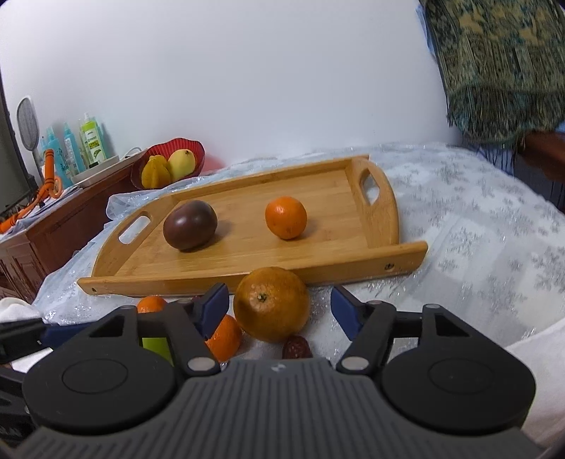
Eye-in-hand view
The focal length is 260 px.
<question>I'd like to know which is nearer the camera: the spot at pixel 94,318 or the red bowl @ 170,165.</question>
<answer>That's the spot at pixel 94,318.</answer>
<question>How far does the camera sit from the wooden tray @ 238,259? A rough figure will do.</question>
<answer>Its depth is about 10 inches.</answer>
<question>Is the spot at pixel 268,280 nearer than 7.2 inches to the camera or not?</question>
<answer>Yes.</answer>
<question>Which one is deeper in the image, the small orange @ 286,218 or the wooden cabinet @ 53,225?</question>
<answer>The wooden cabinet lies farther out.</answer>
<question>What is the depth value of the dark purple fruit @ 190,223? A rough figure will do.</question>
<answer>It's 11 inches away.</answer>
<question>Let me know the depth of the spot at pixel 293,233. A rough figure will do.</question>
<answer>Estimated at 10 inches.</answer>
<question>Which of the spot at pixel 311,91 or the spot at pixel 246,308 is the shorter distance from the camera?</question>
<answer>The spot at pixel 246,308.</answer>
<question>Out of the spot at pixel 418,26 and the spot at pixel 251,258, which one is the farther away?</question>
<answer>The spot at pixel 418,26 sits farther back.</answer>
